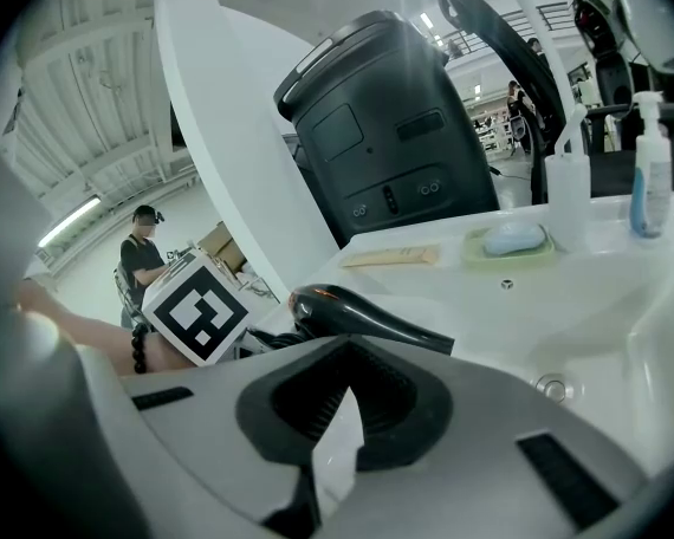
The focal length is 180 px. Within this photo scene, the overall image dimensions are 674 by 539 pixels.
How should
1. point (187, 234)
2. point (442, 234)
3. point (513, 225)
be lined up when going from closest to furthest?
point (513, 225), point (442, 234), point (187, 234)

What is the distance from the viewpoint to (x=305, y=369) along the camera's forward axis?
0.241 feet

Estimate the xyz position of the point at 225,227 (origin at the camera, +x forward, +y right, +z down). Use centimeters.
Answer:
(164.2, -114.4, -40.6)

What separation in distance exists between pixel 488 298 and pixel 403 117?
17.94 inches

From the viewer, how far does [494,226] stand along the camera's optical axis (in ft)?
0.71

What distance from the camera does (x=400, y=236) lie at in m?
0.36

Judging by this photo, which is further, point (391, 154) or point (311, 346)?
point (391, 154)

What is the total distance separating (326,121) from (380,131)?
0.18m

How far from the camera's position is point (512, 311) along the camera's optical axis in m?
0.14

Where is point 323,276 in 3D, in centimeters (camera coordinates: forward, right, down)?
(41.1, -3.1, 1.5)

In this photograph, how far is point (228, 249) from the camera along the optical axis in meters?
1.60

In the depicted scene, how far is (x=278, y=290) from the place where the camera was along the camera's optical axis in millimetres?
585

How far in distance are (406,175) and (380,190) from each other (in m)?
0.09

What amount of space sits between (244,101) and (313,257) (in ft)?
1.83

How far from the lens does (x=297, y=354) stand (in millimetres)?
86

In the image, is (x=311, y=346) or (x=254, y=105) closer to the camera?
(x=311, y=346)

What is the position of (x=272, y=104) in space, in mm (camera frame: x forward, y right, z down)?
(444, -230, -547)

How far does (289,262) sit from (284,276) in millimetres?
41

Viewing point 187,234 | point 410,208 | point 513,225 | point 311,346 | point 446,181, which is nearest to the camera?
point 311,346

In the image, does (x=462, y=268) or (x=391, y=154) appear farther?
(x=391, y=154)

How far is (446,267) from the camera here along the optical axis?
9.44 inches

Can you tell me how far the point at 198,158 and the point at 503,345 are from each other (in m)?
0.80

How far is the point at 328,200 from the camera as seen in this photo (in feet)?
2.06
